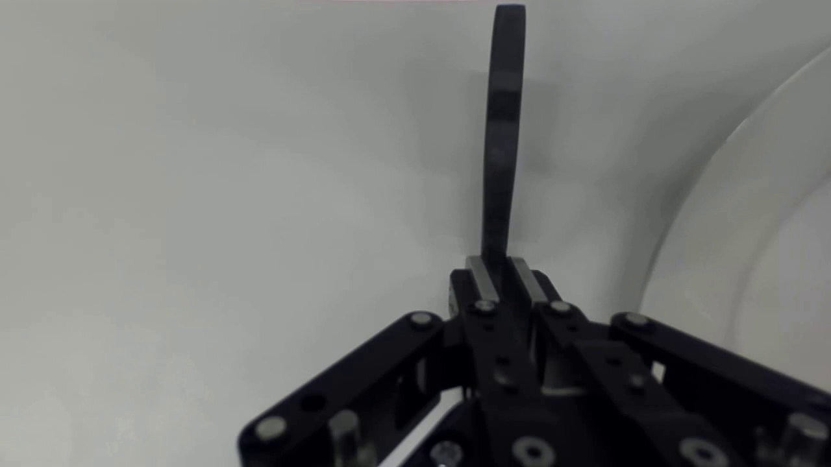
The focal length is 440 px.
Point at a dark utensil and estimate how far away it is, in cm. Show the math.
Location: (504, 130)
Opposite edges: (484, 139), (518, 141)
Apparent span = √((518 − 484)² + (141 − 139)²) = 34 px
True span ≈ 1.1 cm
Distance = focal length × true span / apparent span = 440 × 1.1 / 34 = 14.2 cm
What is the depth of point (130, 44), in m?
0.178
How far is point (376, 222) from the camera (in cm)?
18.4
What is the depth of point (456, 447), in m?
0.079
